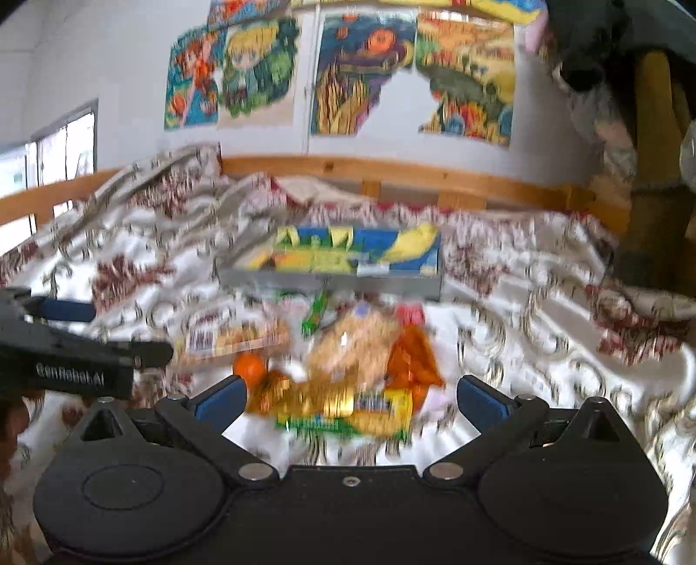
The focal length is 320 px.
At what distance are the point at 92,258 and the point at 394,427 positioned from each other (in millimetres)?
520

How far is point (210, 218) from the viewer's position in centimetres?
64.7

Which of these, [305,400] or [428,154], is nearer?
[305,400]

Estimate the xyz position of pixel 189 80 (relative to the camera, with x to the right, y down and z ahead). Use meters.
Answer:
(-0.534, -0.721, 0.786)

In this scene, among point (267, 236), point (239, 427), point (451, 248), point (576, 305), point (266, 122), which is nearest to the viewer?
point (239, 427)

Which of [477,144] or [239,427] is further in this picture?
[477,144]

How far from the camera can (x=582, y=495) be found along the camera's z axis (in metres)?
0.040

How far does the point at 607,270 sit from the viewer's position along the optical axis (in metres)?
0.365

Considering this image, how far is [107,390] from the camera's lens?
111mm

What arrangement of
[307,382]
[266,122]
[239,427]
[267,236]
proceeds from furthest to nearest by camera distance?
[266,122]
[267,236]
[307,382]
[239,427]

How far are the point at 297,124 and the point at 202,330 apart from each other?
70.1 cm

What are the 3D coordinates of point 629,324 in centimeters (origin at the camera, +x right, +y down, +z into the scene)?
(31.8, 2.8, 27.1)

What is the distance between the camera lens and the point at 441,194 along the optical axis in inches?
28.44

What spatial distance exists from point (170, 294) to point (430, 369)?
0.359m

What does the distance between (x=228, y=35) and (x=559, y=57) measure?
3.000 feet

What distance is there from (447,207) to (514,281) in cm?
34.5

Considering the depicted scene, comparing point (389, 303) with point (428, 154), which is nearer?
point (389, 303)

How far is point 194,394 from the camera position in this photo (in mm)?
284

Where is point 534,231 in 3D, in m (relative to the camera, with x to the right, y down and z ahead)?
(0.372, -0.140, 0.578)

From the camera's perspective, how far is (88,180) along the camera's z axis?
49.8 centimetres

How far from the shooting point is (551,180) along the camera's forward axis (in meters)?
0.687

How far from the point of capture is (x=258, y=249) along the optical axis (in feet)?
2.072

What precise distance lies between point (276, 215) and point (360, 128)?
1.067 ft
